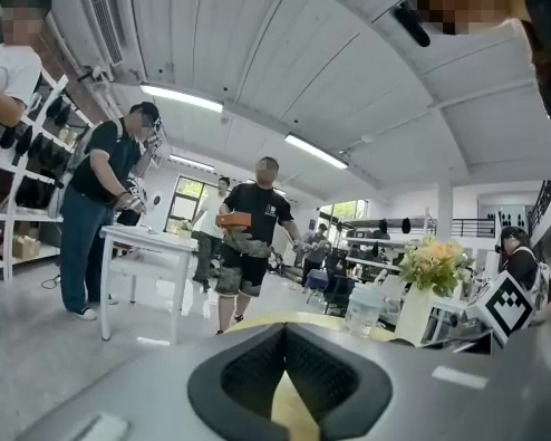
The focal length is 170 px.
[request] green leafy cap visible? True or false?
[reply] false
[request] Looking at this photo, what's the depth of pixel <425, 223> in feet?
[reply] ~6.9 feet
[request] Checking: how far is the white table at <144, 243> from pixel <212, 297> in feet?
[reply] ~5.7 feet
